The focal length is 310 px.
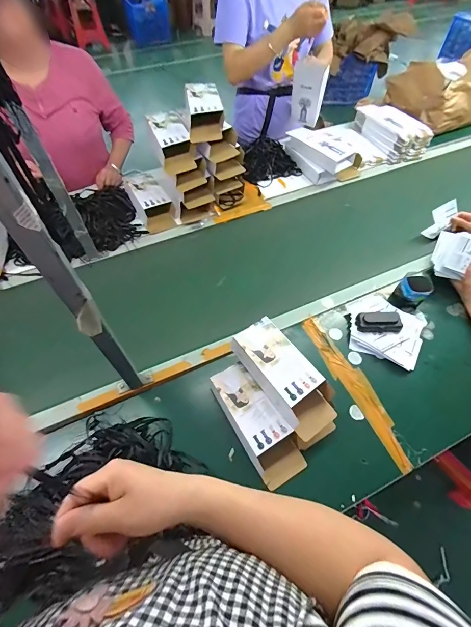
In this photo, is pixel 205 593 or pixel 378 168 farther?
pixel 378 168

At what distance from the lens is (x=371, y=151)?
1257 millimetres

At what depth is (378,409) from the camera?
716mm

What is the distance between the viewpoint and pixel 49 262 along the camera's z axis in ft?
1.236

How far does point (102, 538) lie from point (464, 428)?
0.759m

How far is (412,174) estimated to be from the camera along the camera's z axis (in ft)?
4.003

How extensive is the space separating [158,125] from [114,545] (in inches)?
42.31

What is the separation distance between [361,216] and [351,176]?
184 mm

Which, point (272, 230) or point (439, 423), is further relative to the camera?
point (272, 230)

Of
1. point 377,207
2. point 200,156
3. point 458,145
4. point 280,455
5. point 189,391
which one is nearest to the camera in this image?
point 280,455

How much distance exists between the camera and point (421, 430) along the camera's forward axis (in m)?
0.707

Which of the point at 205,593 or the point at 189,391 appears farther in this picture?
the point at 189,391

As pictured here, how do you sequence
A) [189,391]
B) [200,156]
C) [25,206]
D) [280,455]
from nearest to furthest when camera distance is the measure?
1. [25,206]
2. [280,455]
3. [189,391]
4. [200,156]

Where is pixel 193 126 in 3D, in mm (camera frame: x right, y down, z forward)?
(-123, -551, 927)

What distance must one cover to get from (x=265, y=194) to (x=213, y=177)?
216 mm

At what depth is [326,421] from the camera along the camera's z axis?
2.127 feet

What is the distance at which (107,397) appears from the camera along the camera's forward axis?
71.1 cm

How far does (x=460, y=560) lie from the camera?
1.159 m

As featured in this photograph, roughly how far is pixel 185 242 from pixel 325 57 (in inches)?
35.69

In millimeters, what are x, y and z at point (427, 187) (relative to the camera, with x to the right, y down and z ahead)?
(725, -478, 1184)

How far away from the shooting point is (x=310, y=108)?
44.71 inches

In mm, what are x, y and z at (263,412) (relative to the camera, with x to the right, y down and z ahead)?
(60, 210, 662)

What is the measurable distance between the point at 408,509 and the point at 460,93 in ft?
5.565
